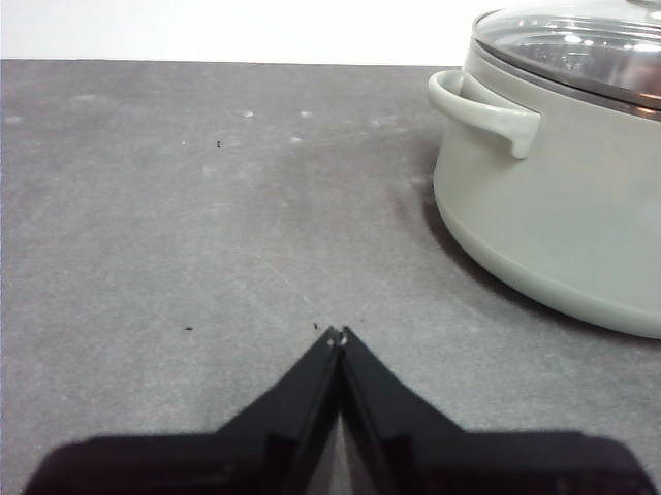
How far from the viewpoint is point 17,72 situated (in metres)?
0.589

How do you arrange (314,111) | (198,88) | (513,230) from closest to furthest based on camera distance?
(513,230)
(314,111)
(198,88)

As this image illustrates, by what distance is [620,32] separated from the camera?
0.362m

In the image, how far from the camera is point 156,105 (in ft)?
1.729

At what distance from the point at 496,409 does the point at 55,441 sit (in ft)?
0.675

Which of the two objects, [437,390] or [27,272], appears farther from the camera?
[27,272]

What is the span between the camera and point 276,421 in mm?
82

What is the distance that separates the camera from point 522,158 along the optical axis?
24.4 centimetres

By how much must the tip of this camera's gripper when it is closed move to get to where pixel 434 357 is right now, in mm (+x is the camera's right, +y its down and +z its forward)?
(53, 34, 127)

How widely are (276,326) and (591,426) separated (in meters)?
0.170

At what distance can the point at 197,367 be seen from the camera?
24.4cm

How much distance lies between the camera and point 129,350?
251mm

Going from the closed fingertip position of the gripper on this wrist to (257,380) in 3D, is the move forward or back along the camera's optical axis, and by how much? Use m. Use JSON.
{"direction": "forward", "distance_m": 0.108}

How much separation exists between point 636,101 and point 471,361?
0.148 m

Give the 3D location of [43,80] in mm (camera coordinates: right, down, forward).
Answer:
(-357, -204, 571)

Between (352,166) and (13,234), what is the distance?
0.271 m

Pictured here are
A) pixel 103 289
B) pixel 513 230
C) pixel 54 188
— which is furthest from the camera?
pixel 54 188

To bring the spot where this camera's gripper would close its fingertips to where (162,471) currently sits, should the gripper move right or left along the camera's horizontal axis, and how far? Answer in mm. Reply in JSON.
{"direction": "left", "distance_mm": 19}

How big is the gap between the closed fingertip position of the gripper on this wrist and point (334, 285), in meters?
0.170

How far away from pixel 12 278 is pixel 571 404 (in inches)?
12.87

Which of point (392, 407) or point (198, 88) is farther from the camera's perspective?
point (198, 88)

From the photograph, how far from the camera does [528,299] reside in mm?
302

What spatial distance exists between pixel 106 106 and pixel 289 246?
324 millimetres

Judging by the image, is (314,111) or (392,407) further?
(314,111)

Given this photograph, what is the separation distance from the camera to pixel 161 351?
0.251m

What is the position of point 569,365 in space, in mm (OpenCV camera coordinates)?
(128, 65, 260)

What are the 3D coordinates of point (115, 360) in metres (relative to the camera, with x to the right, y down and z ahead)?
(-0.116, 0.058, 0.245)
